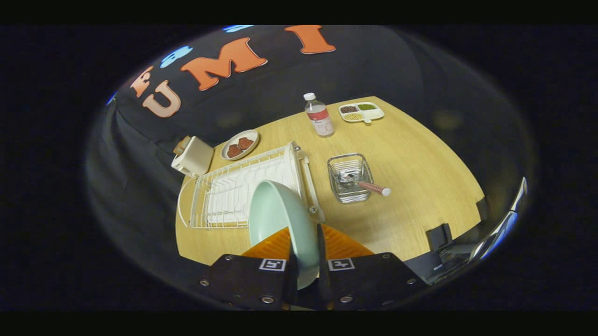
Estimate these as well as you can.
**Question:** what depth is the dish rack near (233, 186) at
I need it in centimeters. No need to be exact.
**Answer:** 50 centimeters

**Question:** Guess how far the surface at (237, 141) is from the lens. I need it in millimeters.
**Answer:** 649 millimeters

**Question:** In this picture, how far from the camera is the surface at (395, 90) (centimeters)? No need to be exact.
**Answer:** 58 centimeters

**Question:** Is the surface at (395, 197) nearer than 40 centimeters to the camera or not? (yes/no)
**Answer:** yes

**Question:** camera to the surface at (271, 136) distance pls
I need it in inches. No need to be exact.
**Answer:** 23 inches

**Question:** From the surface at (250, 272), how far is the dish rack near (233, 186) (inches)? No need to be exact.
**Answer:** 19 inches

